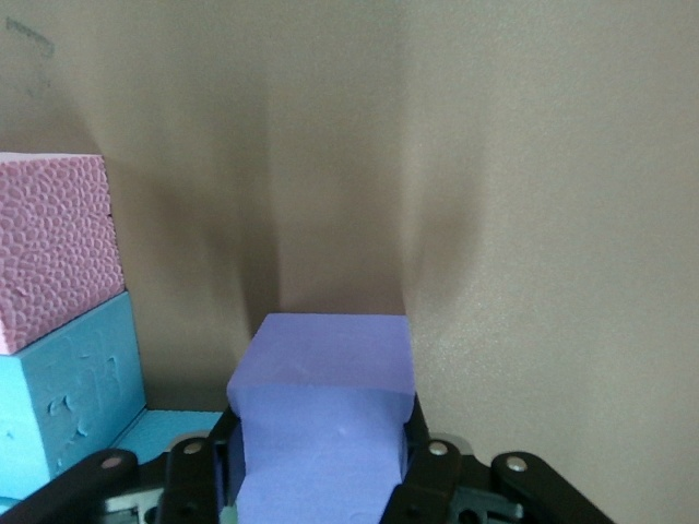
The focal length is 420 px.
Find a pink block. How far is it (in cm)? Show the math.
Pixel: (59, 255)
Edge pixels: (62, 155), (62, 324)
Size in the image = 324 − 155 = 169 px
Physical size ≈ 6.2 cm
Distance from the camera = focal length × physical size ÷ size in the image = 420 × 6.2 ÷ 169 = 15.4 cm
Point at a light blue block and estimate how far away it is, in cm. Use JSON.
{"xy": [71, 388], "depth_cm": 15.9}
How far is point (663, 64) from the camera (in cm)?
14.3
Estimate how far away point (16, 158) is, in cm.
14.1
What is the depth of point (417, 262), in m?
0.172
